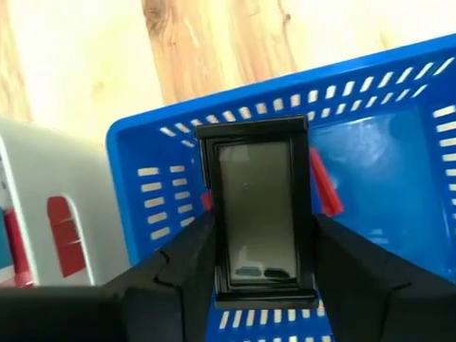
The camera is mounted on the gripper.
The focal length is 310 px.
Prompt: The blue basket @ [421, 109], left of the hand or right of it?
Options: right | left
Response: right

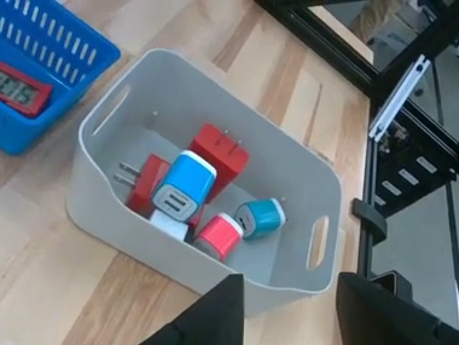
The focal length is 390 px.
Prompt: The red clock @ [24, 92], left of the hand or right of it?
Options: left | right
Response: left

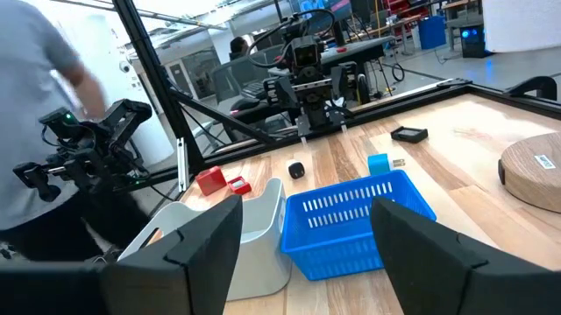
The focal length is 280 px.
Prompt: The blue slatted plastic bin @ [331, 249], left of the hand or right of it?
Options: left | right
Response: right

